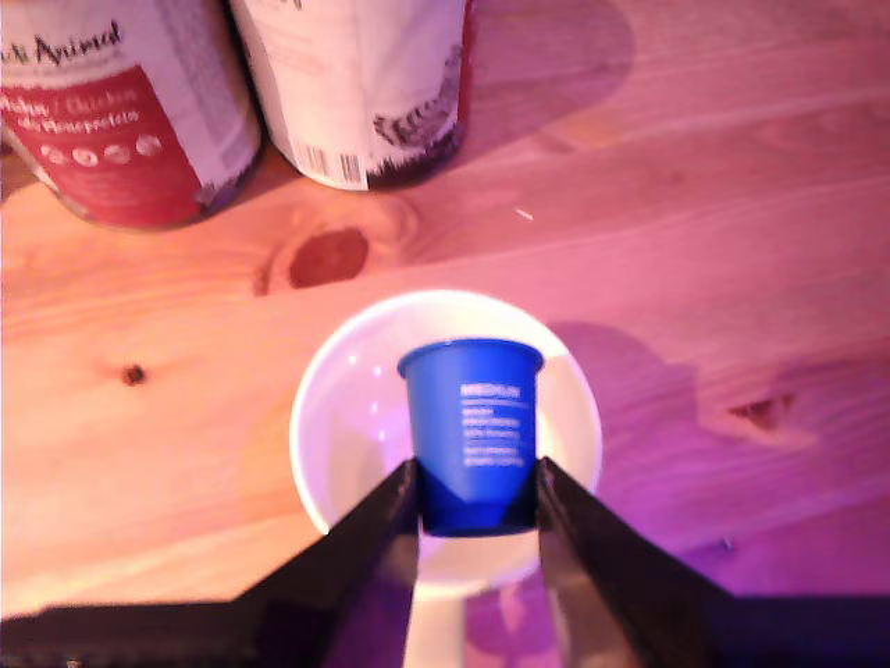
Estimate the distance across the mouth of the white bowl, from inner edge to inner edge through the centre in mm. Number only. 74
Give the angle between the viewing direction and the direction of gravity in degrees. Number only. 25
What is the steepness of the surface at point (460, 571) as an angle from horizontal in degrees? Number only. 58
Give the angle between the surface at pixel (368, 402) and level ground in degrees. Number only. 67
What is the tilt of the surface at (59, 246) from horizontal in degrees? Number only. 0
